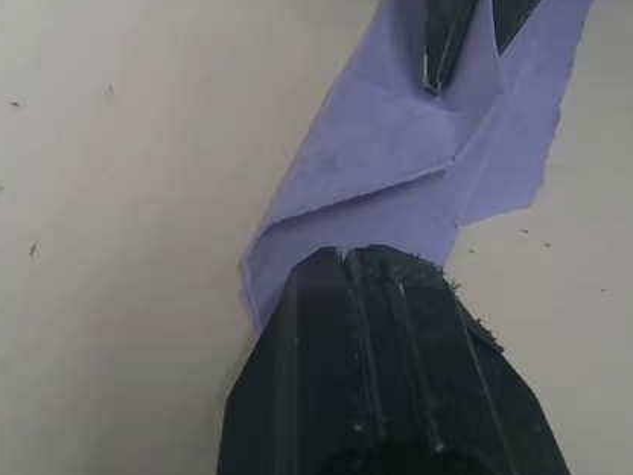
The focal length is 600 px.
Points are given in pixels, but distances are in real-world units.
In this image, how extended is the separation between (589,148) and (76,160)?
9.2 cm

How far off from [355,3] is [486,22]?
0.028 meters

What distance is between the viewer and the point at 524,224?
104 millimetres

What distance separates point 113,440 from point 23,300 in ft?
0.085

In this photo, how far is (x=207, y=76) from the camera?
108 millimetres

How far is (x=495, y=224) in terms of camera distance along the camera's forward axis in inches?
4.10

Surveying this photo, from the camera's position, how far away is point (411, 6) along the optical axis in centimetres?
11.8

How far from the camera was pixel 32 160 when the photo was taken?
100 millimetres

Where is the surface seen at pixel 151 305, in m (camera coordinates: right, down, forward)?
(-0.025, 0.010, 0.092)

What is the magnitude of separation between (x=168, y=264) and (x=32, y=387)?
0.026 m

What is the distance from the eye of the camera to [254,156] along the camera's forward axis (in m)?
0.103

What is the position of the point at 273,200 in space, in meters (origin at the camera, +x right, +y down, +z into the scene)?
(-0.007, -0.006, 0.101)

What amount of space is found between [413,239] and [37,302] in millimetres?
61

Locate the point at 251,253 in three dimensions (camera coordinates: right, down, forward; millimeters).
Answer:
(-10, 3, 97)

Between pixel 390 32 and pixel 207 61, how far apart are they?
3.6cm

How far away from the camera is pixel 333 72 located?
111 millimetres

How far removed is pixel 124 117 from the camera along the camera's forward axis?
104 mm

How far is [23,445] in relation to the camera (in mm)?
83
